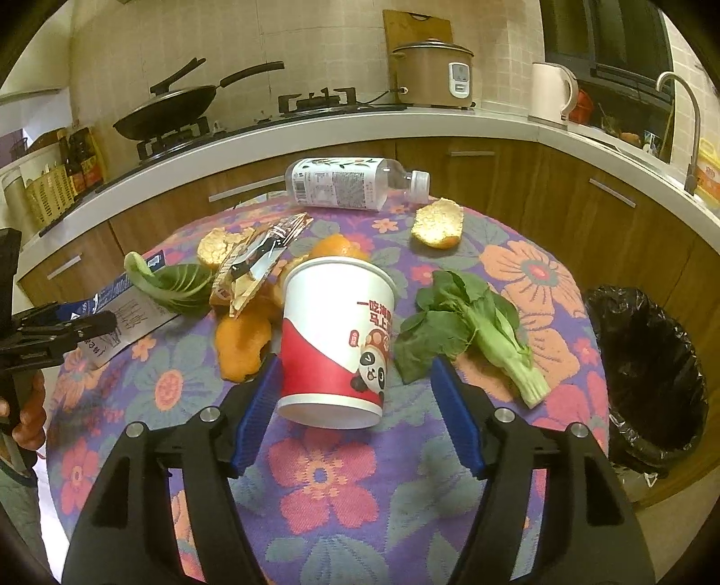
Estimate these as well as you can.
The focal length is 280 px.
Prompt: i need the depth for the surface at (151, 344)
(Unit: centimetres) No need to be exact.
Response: About 20 centimetres

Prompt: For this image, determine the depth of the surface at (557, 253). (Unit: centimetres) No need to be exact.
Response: About 65 centimetres

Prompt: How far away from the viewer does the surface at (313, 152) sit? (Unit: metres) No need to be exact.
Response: About 0.45 metres

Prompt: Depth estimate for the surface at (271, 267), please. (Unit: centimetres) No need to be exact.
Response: About 17 centimetres

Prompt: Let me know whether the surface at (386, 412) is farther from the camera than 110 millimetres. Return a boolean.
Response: True

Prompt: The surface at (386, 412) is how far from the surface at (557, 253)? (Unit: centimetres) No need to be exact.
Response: About 78 centimetres

